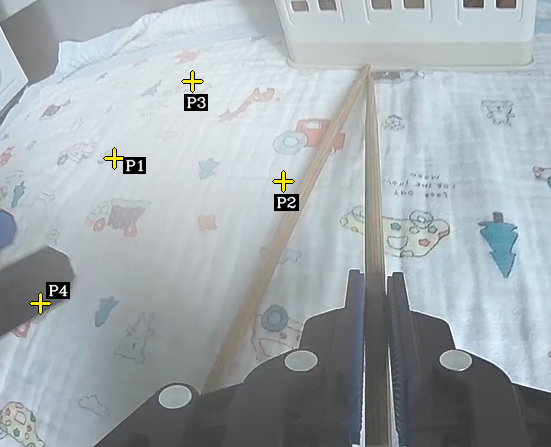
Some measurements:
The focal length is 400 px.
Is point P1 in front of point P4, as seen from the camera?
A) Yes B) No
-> B)
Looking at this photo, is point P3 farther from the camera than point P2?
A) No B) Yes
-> B)
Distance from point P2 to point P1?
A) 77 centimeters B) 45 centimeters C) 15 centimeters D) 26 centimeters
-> C)
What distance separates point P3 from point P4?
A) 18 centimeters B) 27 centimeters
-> B)
